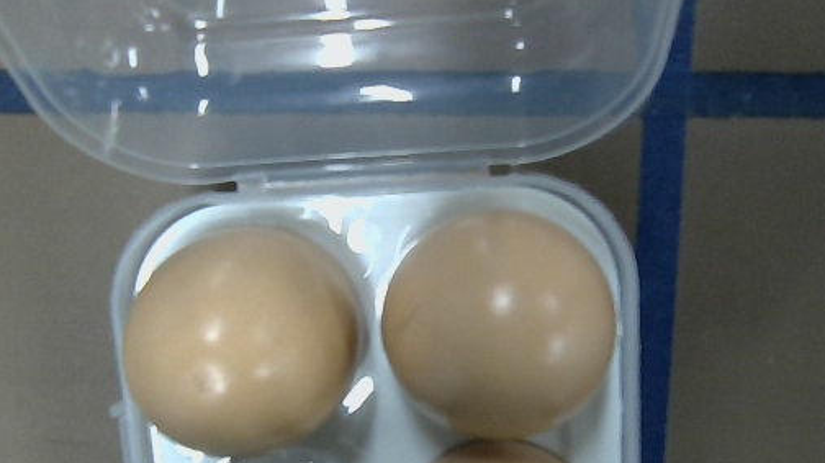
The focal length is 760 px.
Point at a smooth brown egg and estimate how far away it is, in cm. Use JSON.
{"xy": [241, 341], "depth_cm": 12.3}
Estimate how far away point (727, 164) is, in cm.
17.3
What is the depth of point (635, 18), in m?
0.17
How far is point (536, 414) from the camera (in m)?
0.13
